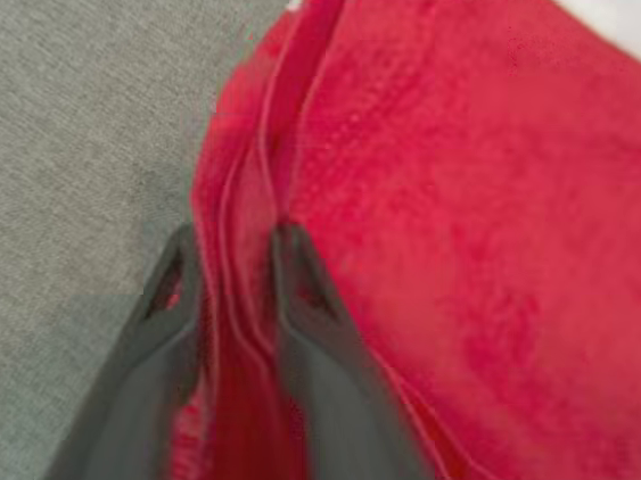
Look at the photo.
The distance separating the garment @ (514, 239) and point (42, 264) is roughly 12.5 centimetres.
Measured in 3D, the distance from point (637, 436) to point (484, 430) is 4.3 centimetres.
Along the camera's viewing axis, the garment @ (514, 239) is 16.1 centimetres out.
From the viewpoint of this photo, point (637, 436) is 17.0 centimetres away.
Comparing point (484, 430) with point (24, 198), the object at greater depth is point (484, 430).
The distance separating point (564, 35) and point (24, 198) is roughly 15.2 centimetres.
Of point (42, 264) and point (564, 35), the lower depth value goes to point (42, 264).
